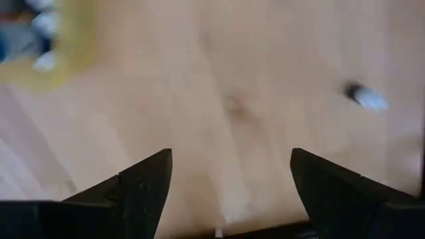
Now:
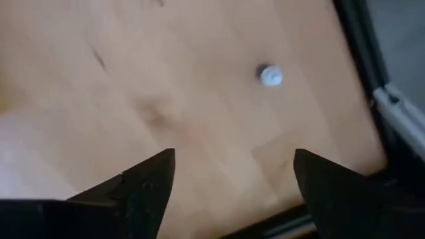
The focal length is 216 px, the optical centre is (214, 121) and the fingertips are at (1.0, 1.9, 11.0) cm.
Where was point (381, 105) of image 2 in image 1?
out of view
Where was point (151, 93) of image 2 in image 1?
[242, 85]
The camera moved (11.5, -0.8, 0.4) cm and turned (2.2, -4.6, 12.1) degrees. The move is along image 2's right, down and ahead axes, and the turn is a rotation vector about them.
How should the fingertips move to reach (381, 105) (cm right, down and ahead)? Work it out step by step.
Match in image 1: out of view, so can't triangulate
Depth ≈ 23.8 cm
Right of the camera ≈ 18.7 cm
Down from the camera ≈ -1.8 cm
Offset = (right, down, depth) − fingertips = (18.7, -1.8, 23.8) − (1.0, 1.9, 11.0) = (17.7, -3.7, 12.8) cm
Between the fingers? no
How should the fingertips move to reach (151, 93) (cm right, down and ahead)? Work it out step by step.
Match in image 1: (242, 85)
Lens distortion: small
Corrected for the turn = (242, 85) rotated by (-2.2, 4.6, -12.1) degrees = (252, 86)
Disparity in x = 252 − 151 = 101 px
Pixels from centre = 252 − 214 = 38 px
Depth = (focal length × move right − pixels from centre × move ahead) ÷ disparity = (216 × 11.5 − 38 × 0.4) ÷ 101 = (2484 − 15.2) ÷ 101 = 2468.8 ÷ 101 = 24.4 cm
Right of the camera = (x − centre x) × depth ÷ focal length = (151 − 214) × 24.4 ÷ 216 = -7.1 cm
Down from the camera = (y − centre y) × depth ÷ focal length = (93 − 121) × 24.4 ÷ 216 = -3.2 cm
Offset = (right, down, depth) − fingertips = (-7.1, -3.2, 24.4) − (1.0, 1.9, 11.0) = (-8.1, -5.1, 13.4) cm
Between the fingers? no
